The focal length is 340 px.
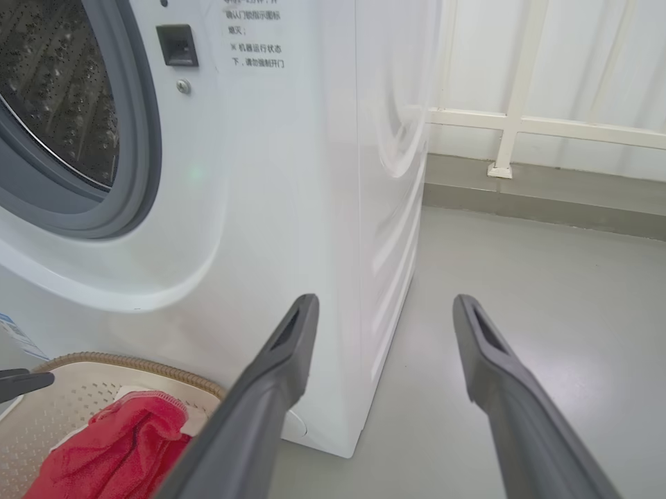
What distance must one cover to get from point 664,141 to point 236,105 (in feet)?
3.397

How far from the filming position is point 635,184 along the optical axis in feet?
2.942

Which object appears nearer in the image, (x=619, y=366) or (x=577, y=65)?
(x=619, y=366)

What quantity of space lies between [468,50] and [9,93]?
909mm

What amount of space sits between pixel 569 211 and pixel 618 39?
16.60 inches

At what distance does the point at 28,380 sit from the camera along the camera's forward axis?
1.247ft

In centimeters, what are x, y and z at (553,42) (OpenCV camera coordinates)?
(54.5, -51.7, 77.3)

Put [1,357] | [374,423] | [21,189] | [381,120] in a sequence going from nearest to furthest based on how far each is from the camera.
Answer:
[381,120], [21,189], [374,423], [1,357]

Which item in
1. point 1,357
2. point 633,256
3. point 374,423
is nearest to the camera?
point 374,423

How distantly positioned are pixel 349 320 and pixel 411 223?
0.880ft

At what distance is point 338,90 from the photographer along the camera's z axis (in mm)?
175

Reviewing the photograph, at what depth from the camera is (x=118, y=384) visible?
0.437m

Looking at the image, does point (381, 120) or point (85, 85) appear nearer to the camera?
point (381, 120)

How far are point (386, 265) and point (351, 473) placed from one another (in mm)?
264

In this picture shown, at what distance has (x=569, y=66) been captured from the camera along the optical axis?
78.8 cm

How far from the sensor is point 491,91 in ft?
2.878

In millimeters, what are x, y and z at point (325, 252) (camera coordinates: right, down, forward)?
(-5, 2, 217)

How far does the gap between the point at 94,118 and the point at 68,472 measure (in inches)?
18.04

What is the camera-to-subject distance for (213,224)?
0.264 meters

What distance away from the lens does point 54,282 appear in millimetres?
407

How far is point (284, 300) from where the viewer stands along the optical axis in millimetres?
259

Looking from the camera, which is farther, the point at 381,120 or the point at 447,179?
the point at 447,179

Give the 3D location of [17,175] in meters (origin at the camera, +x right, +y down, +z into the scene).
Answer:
(-0.330, -0.078, 0.380)
